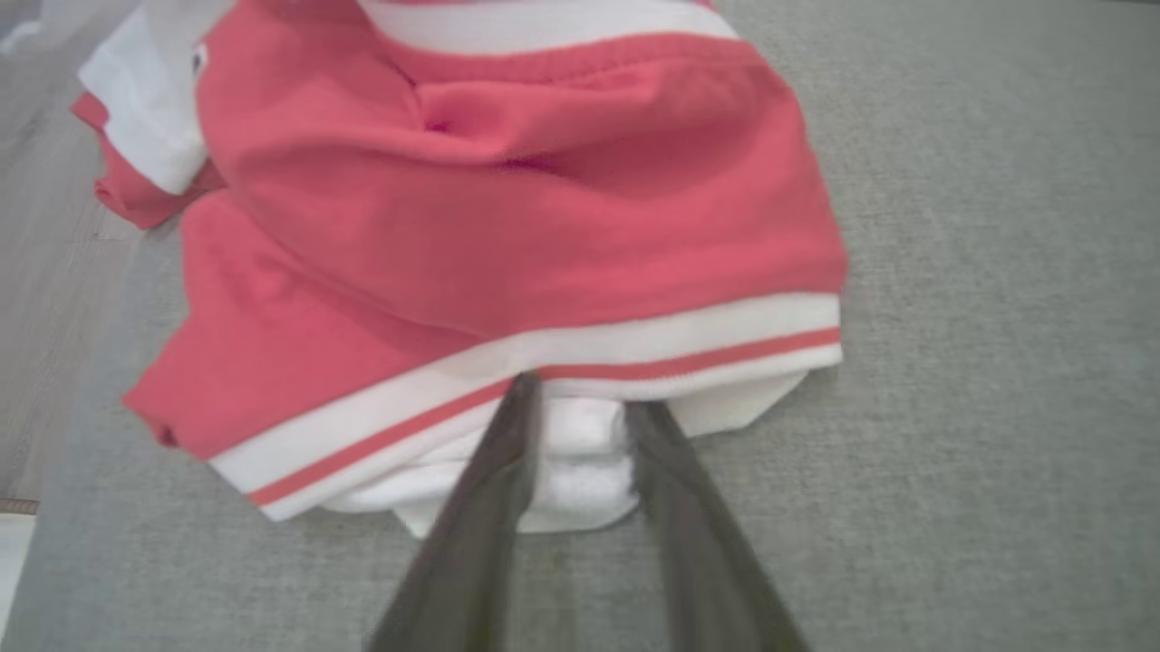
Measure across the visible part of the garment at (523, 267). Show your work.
Physical size: about 14.2 cm
Edge pixels: (185, 267), (845, 267)
Size in the image = 845 - 185 = 660 px
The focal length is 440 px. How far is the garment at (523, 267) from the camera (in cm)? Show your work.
Distance from the camera = focal length * physical size / size in the image = 440 * 14.2 / 660 = 9.5 cm
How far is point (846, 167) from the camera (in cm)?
11.6
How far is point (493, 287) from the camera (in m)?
0.086
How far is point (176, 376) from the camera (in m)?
0.088
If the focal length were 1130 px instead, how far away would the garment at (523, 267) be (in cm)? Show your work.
Distance from the camera = focal length * physical size / size in the image = 1130 * 14.2 / 660 = 24.3 cm
